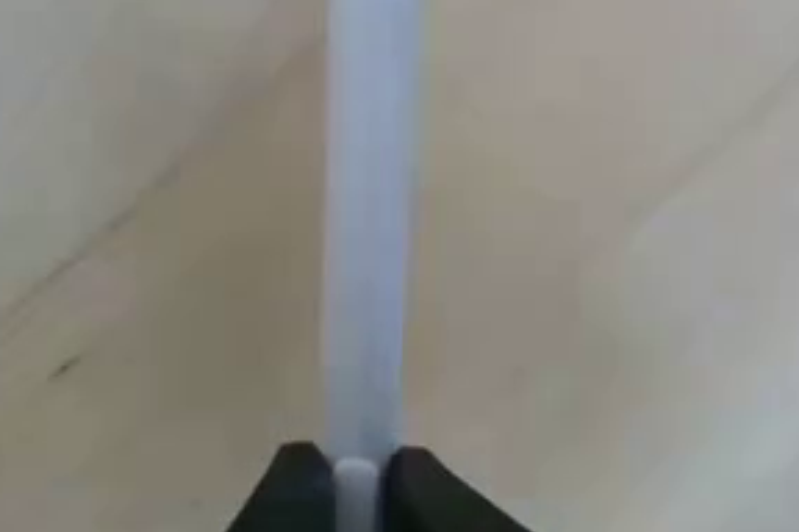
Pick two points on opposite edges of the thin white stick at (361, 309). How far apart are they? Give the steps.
Real size ≈ 1.1 cm
Edges: (325, 309), (403, 310)
Size in the image = √((403 - 325)² + (310 - 309)²) = 78 px
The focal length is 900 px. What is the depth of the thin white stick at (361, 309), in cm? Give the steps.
Distance from the camera = focal length · real size / size in the image = 900 · 1.1 / 78 = 12.7 cm
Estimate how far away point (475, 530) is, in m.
0.082
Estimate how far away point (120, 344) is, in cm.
13.0
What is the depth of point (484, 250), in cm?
13.1
